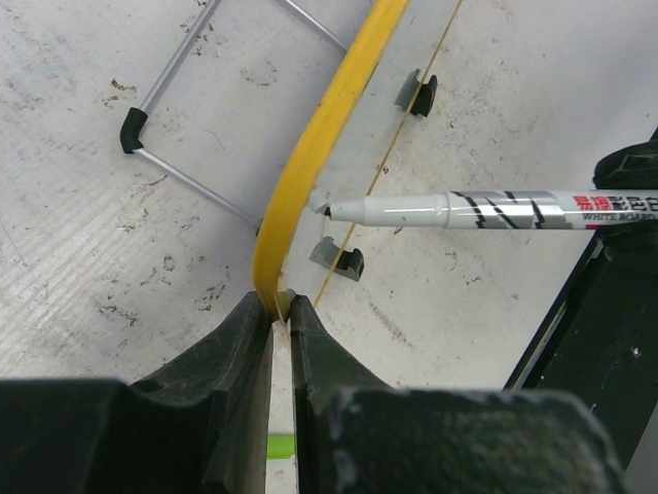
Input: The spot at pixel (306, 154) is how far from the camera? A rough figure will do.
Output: 8 cm
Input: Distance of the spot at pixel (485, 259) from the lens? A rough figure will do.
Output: 37 cm
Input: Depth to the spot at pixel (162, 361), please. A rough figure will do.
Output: 25 cm
